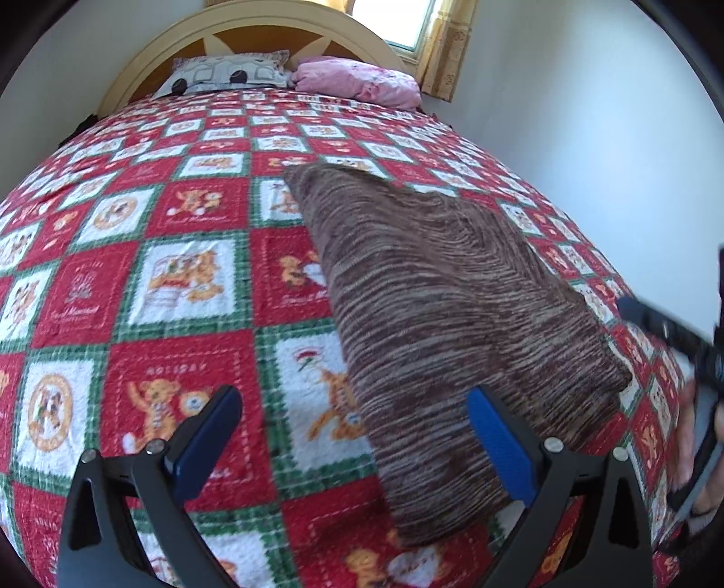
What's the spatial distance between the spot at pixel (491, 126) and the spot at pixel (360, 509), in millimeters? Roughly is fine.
2345
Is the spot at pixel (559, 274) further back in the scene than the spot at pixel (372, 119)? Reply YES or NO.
NO
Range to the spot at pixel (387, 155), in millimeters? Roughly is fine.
422
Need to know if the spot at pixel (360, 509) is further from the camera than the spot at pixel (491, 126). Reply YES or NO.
NO
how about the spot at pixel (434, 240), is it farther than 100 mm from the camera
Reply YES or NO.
YES
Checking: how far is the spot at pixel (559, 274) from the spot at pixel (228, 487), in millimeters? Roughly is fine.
419
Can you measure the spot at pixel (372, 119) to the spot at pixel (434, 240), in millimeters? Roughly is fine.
669
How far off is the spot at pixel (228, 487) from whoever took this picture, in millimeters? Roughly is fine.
95
